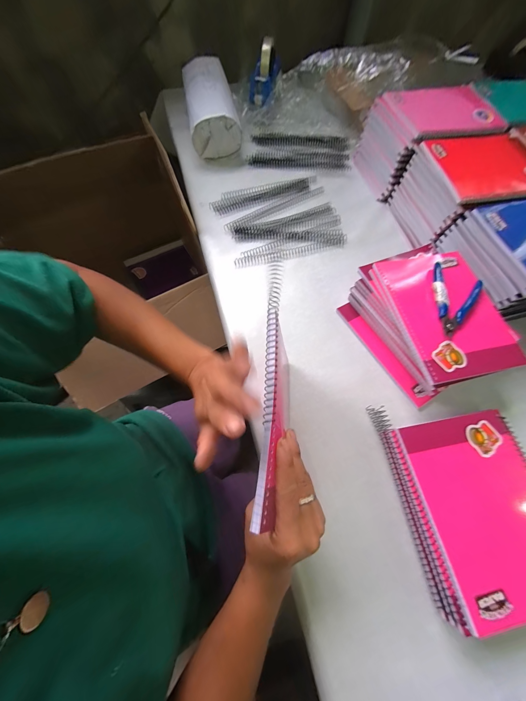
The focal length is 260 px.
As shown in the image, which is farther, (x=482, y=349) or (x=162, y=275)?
(x=162, y=275)

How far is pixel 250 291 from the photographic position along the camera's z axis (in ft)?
1.551

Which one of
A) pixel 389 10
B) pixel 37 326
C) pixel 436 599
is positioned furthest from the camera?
pixel 389 10

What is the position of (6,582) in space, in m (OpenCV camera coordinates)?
(-0.144, 0.131, 0.145)

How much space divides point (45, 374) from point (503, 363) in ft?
1.729

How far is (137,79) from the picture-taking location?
0.663 metres

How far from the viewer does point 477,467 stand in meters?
0.312

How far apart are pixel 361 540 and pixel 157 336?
347 mm

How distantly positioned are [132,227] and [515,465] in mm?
937

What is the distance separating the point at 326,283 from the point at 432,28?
1.074 m

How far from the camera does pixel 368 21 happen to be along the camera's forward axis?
2.533ft

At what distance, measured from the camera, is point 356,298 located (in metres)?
0.421

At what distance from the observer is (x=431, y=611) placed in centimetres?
28.0

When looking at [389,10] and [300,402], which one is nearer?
[300,402]

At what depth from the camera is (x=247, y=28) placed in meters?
0.716

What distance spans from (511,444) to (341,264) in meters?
0.363

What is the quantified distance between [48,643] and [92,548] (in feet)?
0.154

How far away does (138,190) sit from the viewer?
2.142 feet

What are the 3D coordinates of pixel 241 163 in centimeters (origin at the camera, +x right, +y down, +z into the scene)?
(-5.0, -43.0, 59.3)

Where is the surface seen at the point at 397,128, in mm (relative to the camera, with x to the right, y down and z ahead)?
(254, -419, 486)

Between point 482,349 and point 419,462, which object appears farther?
point 482,349

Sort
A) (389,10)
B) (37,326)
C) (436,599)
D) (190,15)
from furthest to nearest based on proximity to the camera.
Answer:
(389,10) → (190,15) → (436,599) → (37,326)

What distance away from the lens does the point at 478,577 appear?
0.269 m
